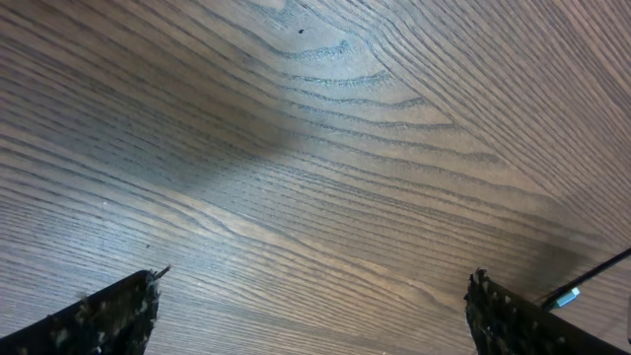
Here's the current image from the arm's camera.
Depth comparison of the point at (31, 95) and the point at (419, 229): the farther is the point at (419, 229).
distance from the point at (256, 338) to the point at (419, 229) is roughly 156 millimetres
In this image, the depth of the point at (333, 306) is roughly 261 millimetres.
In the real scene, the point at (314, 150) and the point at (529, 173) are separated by 182 millimetres, point to point.
